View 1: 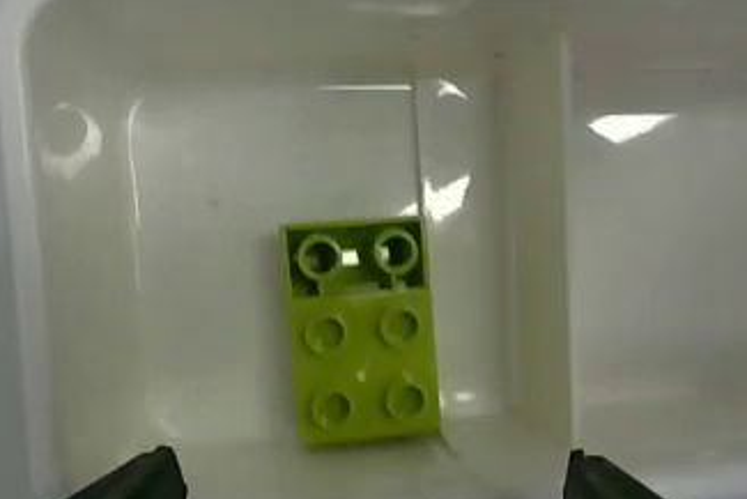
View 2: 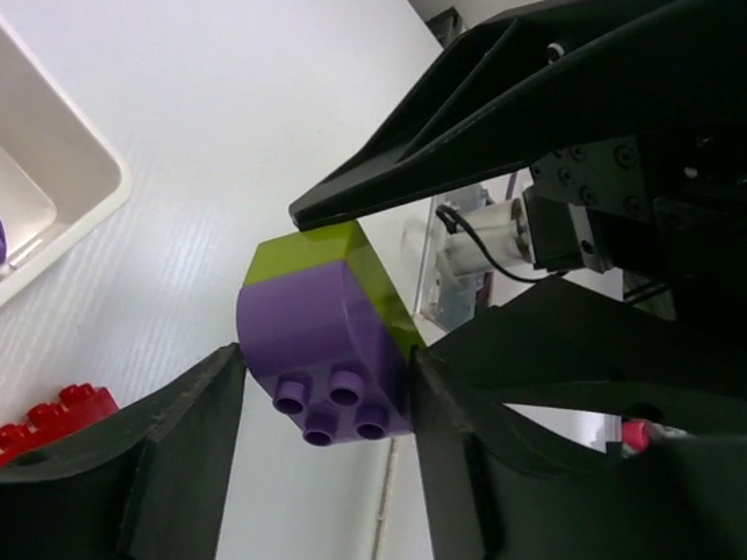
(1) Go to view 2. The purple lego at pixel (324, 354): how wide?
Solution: Maybe 1.5 inches.
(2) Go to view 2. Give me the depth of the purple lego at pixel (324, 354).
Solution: The depth is 5.1 inches.
